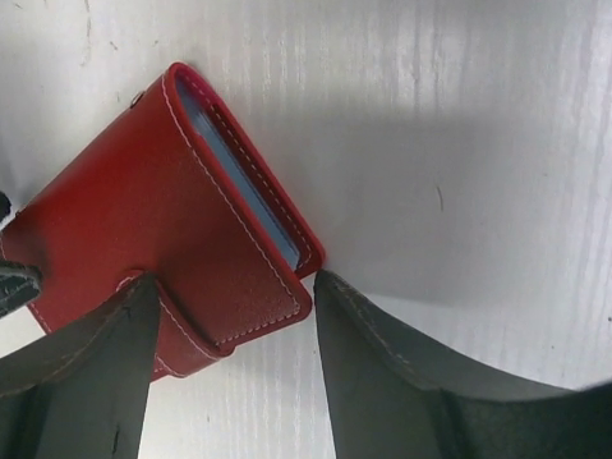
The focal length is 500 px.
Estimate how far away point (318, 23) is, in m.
0.13
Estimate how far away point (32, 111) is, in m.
0.18
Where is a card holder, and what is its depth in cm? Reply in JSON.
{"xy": [170, 197], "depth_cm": 14.1}
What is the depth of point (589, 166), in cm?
11.2
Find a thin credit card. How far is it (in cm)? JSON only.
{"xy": [202, 124], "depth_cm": 14.4}
